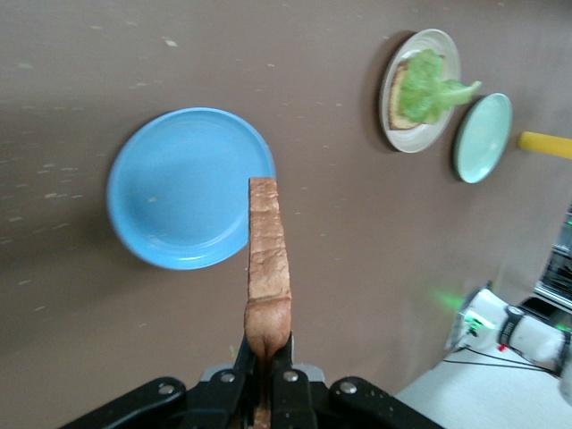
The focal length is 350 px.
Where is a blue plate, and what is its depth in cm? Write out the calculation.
Pixel: (177, 187)
Edges: (154, 263), (220, 110)
Apparent span = sqrt((220 - 154)^2 + (263 - 110)^2) = 167 px
Actual span ≈ 19.4 cm
Distance from the camera = focal length * actual span / apparent span = 350 * 19.4 / 167 = 40.7 cm
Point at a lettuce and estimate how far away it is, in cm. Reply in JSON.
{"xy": [425, 96], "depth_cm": 56.8}
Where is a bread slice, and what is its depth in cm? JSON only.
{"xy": [399, 122], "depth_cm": 57.7}
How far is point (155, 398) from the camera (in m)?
0.10
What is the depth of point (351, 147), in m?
0.56
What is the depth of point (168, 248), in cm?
42.2
